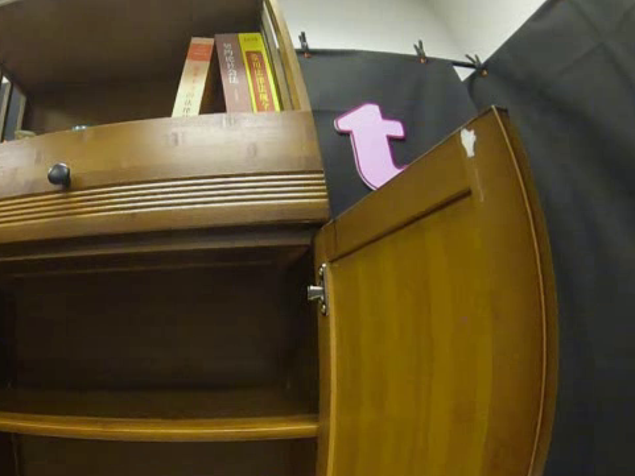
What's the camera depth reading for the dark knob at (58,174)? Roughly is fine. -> 391 millimetres
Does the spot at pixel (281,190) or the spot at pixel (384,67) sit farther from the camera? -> the spot at pixel (384,67)
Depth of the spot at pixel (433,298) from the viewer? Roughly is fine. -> 257 millimetres
